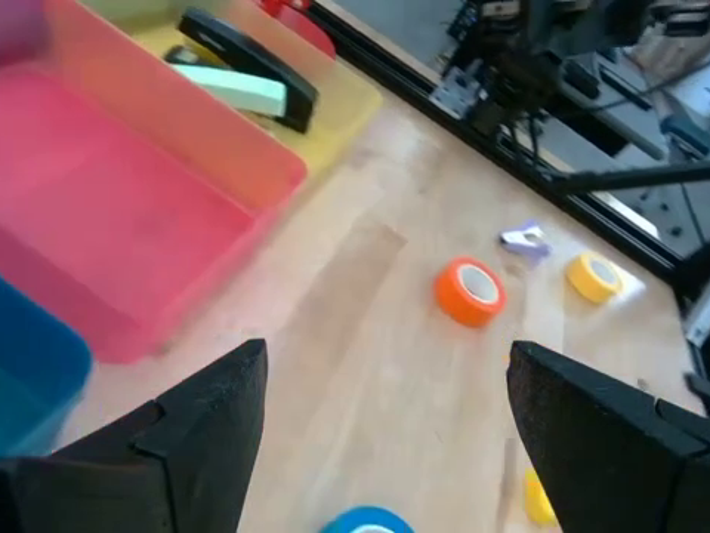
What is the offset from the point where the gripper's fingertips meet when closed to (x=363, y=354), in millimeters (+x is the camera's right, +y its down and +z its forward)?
(-1, 45, 243)

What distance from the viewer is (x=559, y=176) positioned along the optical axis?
2.229 feet

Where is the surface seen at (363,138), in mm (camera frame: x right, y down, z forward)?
(9, -149, 560)

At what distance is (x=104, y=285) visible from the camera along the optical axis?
292 mm

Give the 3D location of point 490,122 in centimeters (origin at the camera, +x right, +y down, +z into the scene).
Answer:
(19.0, -20.3, 68.0)

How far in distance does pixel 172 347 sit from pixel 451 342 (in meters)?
0.226

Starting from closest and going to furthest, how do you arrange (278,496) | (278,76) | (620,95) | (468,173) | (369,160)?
(278,496) < (278,76) < (369,160) < (468,173) < (620,95)

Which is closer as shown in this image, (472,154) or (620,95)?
(472,154)

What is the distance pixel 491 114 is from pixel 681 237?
326.4 cm

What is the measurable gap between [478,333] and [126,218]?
30.2 cm

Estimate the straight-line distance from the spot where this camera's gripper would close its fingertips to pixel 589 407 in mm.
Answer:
45

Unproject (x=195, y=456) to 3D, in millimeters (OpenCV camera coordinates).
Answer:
(-23, 27, 67)

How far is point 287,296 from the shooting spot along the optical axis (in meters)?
0.355

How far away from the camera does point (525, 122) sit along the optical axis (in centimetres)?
77.7

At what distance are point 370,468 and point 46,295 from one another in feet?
0.683

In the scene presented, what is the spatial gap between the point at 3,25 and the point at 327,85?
0.927ft

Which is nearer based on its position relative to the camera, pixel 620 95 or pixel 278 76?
pixel 278 76

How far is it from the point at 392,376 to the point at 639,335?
36.8 centimetres

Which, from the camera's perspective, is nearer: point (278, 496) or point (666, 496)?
point (666, 496)

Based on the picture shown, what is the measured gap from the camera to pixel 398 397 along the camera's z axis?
0.342 meters

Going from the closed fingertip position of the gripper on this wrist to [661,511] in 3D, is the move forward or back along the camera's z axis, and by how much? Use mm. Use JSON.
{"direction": "back", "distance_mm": 47}

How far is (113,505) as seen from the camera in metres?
0.048

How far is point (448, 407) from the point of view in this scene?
357 millimetres

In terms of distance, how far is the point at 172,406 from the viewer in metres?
0.072

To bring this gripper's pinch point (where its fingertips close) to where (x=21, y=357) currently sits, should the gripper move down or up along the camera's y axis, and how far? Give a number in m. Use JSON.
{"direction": "down", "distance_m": 0.023}

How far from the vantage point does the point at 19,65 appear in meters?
0.372

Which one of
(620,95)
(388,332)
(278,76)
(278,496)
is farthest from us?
(620,95)
